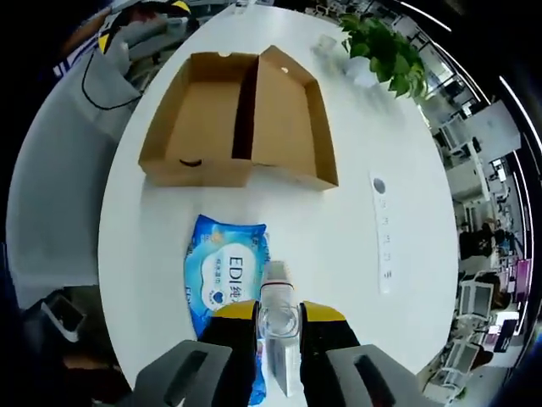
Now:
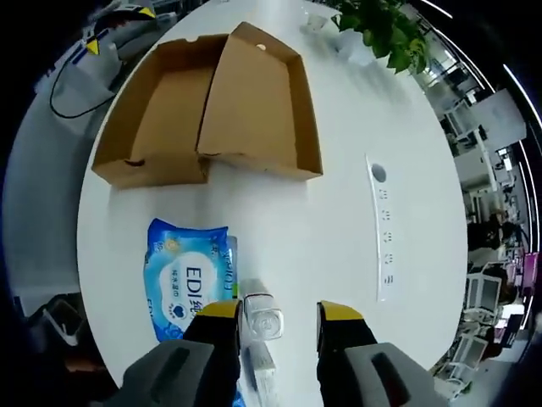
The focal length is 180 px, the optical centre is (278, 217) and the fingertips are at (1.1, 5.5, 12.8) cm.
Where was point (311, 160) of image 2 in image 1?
[328, 173]
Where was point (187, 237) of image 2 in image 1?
[231, 231]
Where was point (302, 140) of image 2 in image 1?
[321, 156]
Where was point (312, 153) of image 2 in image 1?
[329, 168]
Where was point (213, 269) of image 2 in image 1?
[254, 258]
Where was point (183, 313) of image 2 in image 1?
[222, 299]
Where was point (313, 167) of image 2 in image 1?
[330, 179]
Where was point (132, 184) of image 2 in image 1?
[172, 182]
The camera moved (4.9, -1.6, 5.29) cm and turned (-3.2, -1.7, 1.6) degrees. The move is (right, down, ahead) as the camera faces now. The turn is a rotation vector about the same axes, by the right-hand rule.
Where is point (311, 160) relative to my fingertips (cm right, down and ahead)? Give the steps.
Match in image 1: (328, 173)
Lens distortion: too large to triangulate
Depth by eye ≈ 24.6 cm
Right of the camera ≈ 4.7 cm
Down from the camera ≈ -8.2 cm
Offset = (right, down, depth) − fingertips = (4.7, -8.2, 24.6) − (1.1, 5.5, 12.8) = (3.6, -13.7, 11.8) cm
Between the fingers? no
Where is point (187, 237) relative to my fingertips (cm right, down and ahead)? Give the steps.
Match in image 1: (231, 231)
Lens distortion: too large to triangulate
Depth by eye ≈ 18.5 cm
Right of the camera ≈ -10.4 cm
Down from the camera ≈ 2.3 cm
Offset = (right, down, depth) − fingertips = (-10.4, 2.3, 18.5) − (1.1, 5.5, 12.8) = (-11.5, -3.2, 5.7) cm
Between the fingers? no
